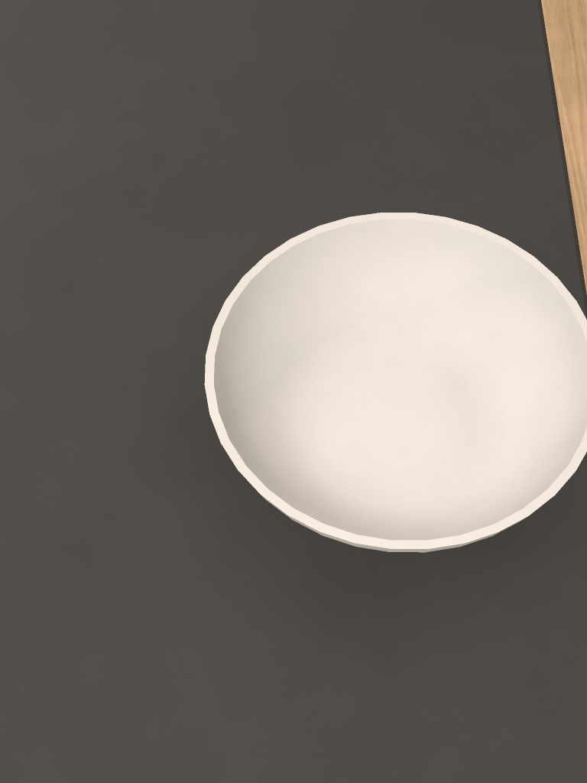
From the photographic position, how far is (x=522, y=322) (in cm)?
56.9

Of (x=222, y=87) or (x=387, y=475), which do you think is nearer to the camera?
(x=387, y=475)

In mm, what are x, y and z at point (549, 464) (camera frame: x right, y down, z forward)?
(83, 24, 537)

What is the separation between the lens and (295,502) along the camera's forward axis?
0.531 metres

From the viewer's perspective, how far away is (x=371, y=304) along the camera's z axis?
1.912 feet

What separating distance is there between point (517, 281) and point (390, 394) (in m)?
0.059

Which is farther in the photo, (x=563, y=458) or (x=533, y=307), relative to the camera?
(x=533, y=307)

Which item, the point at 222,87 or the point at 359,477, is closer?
the point at 359,477

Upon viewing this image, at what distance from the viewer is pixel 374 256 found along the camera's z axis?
0.579 meters

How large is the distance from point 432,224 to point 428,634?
0.142 meters

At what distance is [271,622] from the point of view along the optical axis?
53.0 cm

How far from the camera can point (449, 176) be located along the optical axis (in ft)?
2.050

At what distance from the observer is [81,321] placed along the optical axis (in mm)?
591

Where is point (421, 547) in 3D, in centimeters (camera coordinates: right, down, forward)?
(3.9, 4.8, 50.5)

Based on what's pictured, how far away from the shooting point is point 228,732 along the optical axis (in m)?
0.511

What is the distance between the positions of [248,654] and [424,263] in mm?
152

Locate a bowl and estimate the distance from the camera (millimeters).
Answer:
(400, 381), 572 millimeters

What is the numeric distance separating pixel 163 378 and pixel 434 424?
3.77 inches
